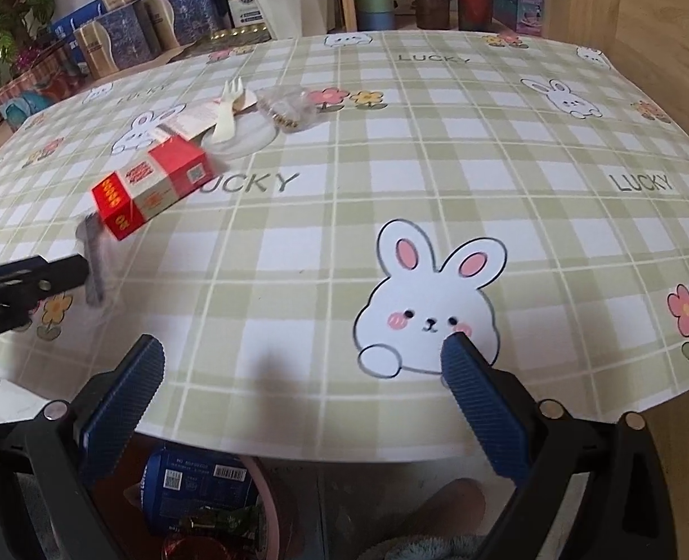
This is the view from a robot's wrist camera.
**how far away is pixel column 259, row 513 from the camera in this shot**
approx. 33 centimetres

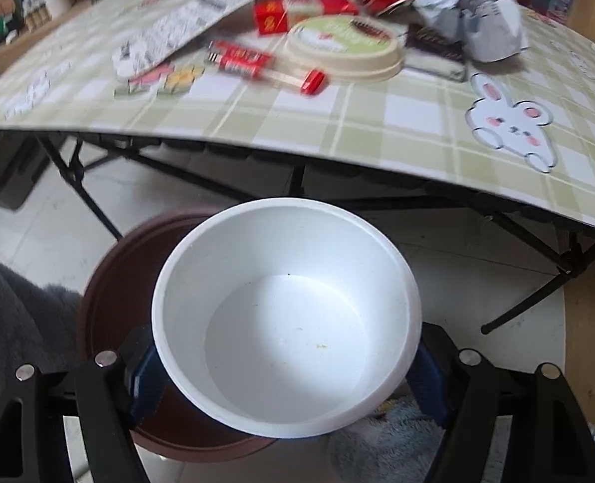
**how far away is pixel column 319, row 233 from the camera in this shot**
approx. 11 centimetres

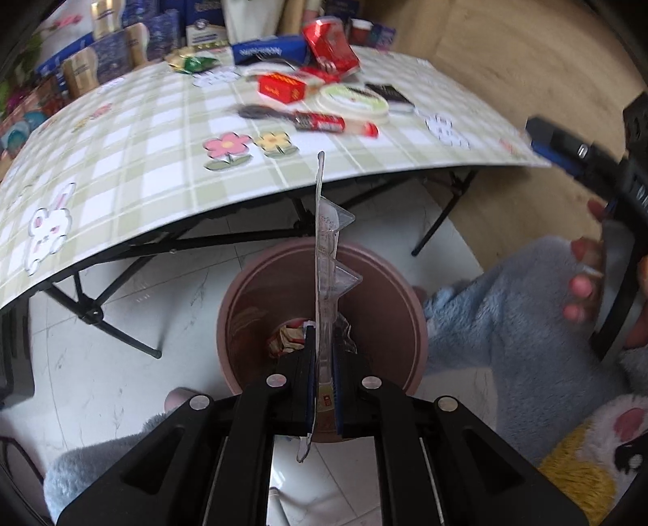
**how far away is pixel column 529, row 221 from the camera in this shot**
approx. 57 centimetres

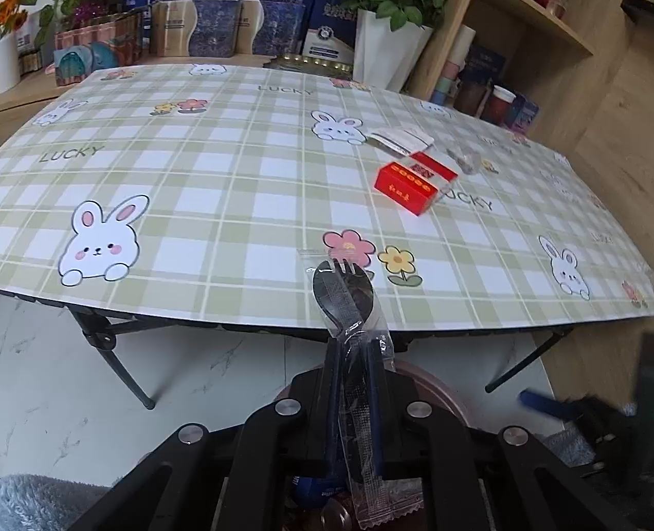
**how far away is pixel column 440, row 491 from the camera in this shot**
approx. 5 centimetres

